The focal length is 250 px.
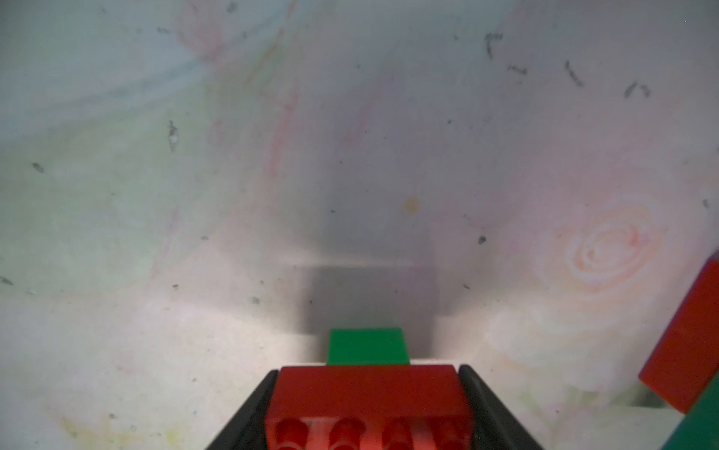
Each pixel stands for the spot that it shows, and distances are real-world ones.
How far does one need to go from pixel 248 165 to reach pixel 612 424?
0.223m

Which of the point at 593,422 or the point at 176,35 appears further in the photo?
the point at 593,422

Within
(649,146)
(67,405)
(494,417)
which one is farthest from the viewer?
(67,405)

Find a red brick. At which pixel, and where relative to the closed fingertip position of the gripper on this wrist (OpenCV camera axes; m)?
(365,386), offset (0.000, -0.005, -0.015)

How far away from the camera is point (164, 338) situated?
0.109 m

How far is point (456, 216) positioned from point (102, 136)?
0.415 feet

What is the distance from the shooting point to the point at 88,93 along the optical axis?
0.080 m

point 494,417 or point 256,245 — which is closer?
point 494,417

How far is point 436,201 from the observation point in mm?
97

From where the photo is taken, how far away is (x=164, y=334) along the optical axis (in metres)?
0.108

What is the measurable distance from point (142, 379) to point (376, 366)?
111 millimetres

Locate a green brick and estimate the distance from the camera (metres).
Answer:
(367,347), 0.104 metres

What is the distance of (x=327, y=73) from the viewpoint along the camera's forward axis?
3.23 inches

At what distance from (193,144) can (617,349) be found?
0.670 ft

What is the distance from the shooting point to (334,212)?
9.6cm

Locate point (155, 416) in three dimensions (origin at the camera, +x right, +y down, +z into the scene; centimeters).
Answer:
(-10.0, 8.3, 12.2)

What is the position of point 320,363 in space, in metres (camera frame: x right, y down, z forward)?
(-0.020, 0.056, 0.117)

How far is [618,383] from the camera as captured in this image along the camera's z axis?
13.1 cm

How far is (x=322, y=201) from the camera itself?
3.72 inches
